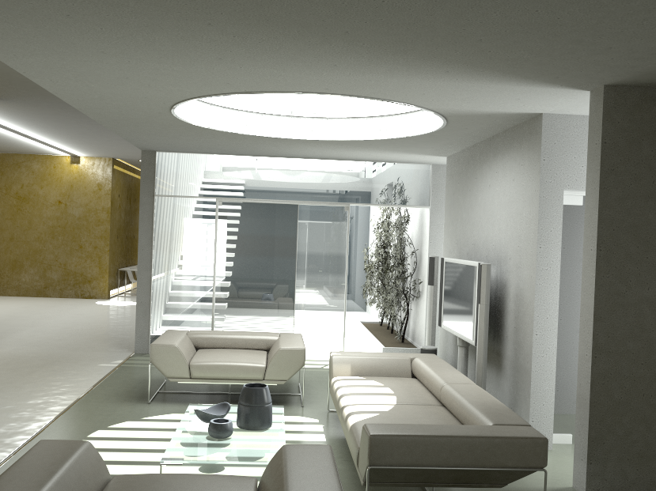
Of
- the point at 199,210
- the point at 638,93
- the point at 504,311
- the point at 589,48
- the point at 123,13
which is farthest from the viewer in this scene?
the point at 199,210

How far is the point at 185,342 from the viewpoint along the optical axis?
23.1ft

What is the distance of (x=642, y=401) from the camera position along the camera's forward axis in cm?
462

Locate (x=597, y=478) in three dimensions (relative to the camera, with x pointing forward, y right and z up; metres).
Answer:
(4.60, 1.76, -1.53)

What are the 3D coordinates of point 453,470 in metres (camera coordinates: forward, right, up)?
(3.90, 0.70, -1.25)

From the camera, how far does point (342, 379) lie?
603cm

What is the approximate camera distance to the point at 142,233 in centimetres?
930

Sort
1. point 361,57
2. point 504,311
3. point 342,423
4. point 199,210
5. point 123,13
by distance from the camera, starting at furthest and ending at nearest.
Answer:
point 199,210, point 504,311, point 342,423, point 361,57, point 123,13

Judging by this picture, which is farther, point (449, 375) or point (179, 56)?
point (449, 375)

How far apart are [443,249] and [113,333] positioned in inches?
217

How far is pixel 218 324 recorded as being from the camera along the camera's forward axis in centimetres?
935

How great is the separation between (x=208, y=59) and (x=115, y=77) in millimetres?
949

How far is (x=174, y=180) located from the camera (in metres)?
9.32

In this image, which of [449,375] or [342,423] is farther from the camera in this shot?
[449,375]

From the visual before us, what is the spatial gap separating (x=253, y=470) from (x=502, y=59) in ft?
10.3

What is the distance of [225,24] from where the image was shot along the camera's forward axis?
11.7ft

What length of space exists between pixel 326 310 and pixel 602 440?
5.20 meters

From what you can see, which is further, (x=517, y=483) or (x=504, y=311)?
(x=504, y=311)

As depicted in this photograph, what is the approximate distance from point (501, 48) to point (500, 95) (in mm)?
1229

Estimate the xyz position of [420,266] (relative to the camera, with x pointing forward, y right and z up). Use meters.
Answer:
(10.06, 1.33, -0.31)

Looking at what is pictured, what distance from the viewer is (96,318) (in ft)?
42.0

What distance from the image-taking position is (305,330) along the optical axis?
9.44 meters

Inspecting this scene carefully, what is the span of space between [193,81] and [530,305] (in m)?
3.17
